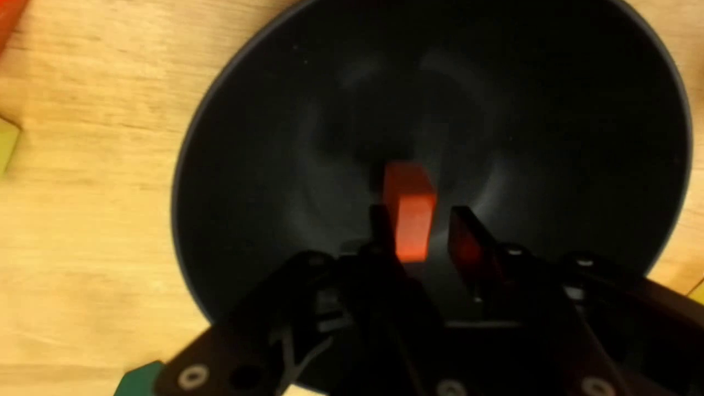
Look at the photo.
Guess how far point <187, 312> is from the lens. Roughly 0.232 m from the viewpoint.
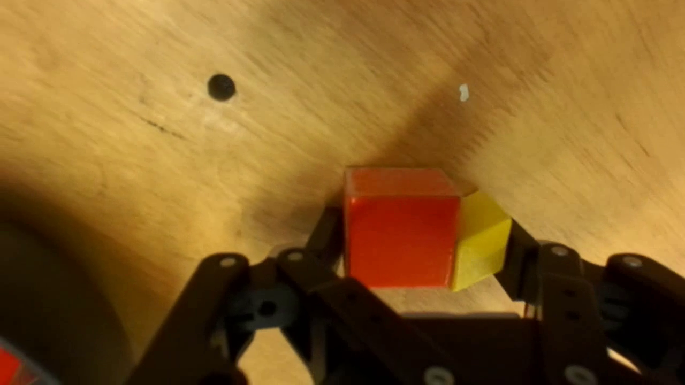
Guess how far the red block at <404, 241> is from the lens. Roughly 0.133 m from the viewpoint.
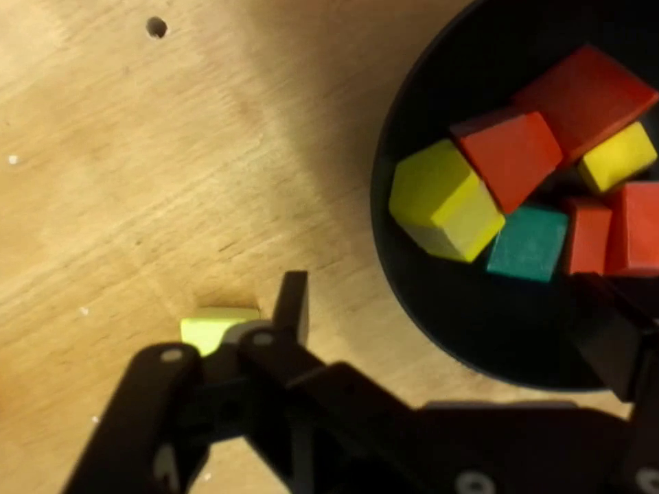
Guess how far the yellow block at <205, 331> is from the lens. Roughly 0.256 m from the viewpoint.
